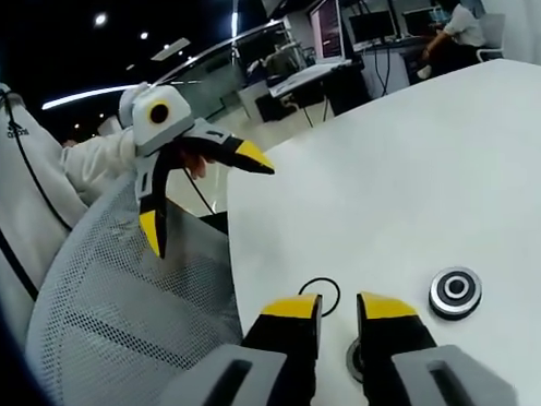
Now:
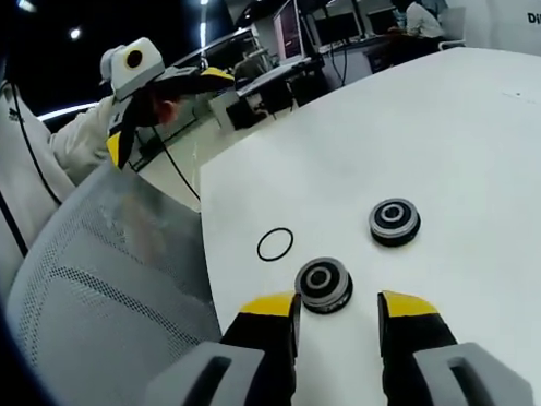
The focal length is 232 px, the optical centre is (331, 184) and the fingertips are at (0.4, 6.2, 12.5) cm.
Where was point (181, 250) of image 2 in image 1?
[206, 275]
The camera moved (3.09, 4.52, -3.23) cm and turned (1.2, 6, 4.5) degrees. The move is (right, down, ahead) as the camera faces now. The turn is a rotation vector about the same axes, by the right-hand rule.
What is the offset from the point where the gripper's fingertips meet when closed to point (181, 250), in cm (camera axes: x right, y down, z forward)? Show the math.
Match in image 1: (206, 275)
Lens distortion: too large to triangulate
Depth by eye ≈ 25.7 cm
Right of the camera ≈ -20.3 cm
Down from the camera ≈ 8.9 cm
Offset = (right, down, depth) - fingertips = (-20.3, 8.9, 25.7) - (0.4, 6.2, 12.5) = (-20.7, 2.7, 13.2) cm
Is that point where the fingertips would close? no
